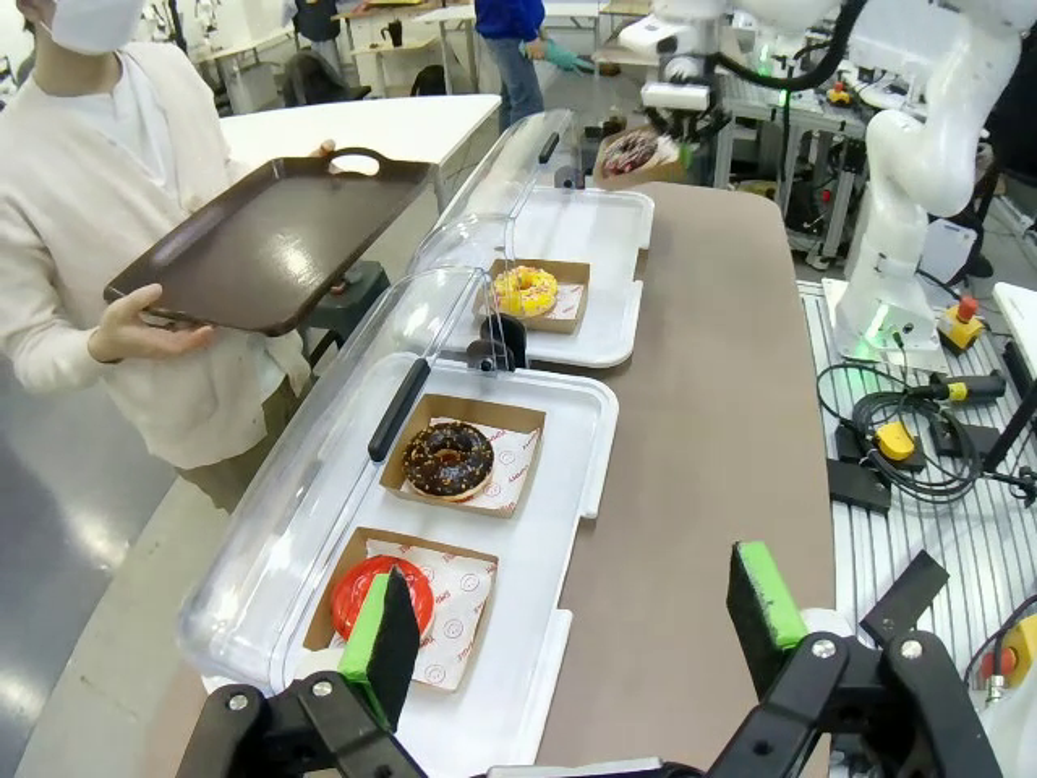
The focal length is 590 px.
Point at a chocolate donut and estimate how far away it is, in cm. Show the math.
Position in the image: (448, 461)
Opposite edges: (405, 449), (492, 470)
Apparent span = √((492 - 405)² + (470 - 449)²) = 89 px
Physical span ≈ 9.4 cm
Depth = focal length · physical span / apparent span = 590 · 9.4 / 89 = 62.3 cm
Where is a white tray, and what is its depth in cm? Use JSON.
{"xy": [483, 725], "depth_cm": 42.4}
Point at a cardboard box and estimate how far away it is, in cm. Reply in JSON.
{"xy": [506, 417], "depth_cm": 63.7}
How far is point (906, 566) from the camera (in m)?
0.636
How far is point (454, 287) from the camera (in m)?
0.529
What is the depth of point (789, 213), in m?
2.472
